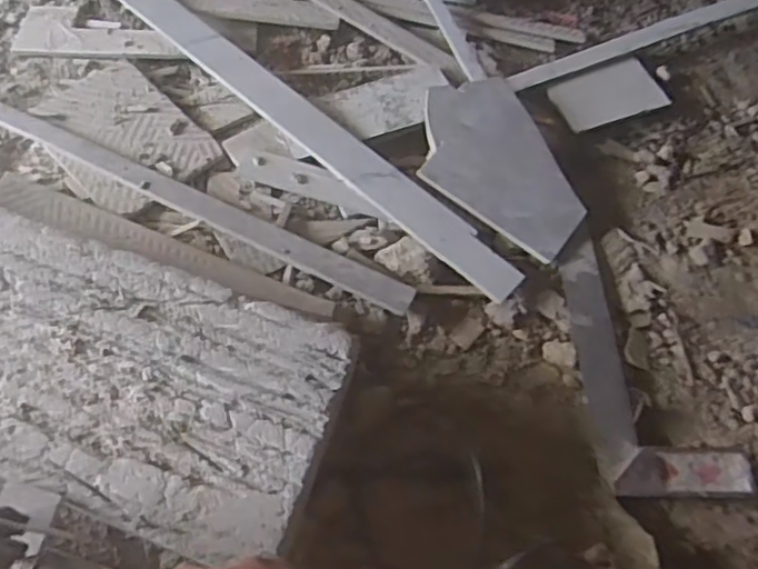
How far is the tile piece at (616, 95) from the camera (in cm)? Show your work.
Edges: (558, 110), (655, 80)
Real size ≈ 12.2 cm
Size in pixels = √((655 − 558)² + (110 − 80)²) = 102 px
Focal length ≈ 690 px
Depth = focal length × real size ÷ size in pixels = 690 × 12.2 ÷ 102 = 82.5 cm
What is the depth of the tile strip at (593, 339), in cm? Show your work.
Edges: (573, 238), (622, 471)
Real size ≈ 22.7 cm
Size in pixels = √((622 − 573)² + (471 − 238)²) = 238 px
Depth = focal length × real size ÷ size in pixels = 690 × 22.7 ÷ 238 = 65.8 cm
